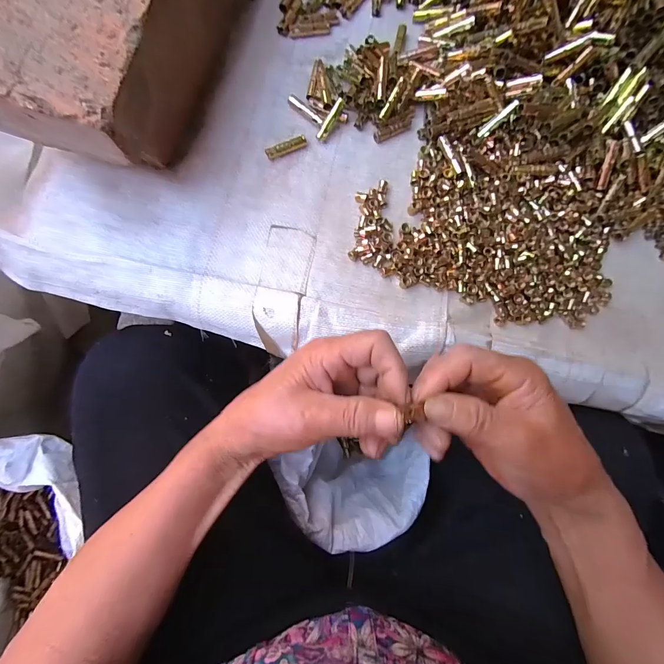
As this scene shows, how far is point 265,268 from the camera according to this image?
30.7cm

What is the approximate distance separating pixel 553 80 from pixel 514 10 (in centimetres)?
7.4

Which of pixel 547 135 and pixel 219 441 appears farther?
pixel 547 135

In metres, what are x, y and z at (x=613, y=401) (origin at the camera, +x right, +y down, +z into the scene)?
(0.261, 0.064, 0.320)

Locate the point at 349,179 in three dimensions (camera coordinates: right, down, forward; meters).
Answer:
(0.017, -0.144, 0.327)

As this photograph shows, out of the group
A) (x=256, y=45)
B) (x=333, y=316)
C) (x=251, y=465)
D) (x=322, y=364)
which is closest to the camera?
(x=322, y=364)

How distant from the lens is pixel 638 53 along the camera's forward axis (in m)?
0.299

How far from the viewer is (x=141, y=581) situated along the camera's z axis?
0.221 metres

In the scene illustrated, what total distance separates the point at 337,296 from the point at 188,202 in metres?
0.155

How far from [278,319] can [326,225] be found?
0.098 m

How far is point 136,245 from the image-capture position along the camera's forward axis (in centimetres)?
29.4

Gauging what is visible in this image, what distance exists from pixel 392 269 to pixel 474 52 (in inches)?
8.52

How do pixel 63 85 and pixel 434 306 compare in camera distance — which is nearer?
pixel 63 85

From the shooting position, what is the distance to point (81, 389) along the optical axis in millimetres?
299

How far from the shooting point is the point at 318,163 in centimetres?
32.8

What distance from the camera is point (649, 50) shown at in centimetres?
29.4

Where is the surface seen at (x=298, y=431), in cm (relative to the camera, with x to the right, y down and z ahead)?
(-2.0, 5.9, 20.5)

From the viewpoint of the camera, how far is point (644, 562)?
211mm

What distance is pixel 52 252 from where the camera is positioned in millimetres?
293

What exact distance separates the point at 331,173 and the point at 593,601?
0.383 metres

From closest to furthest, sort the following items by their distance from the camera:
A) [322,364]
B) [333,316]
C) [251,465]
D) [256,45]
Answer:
[322,364]
[251,465]
[333,316]
[256,45]

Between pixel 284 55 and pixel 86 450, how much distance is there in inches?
16.20
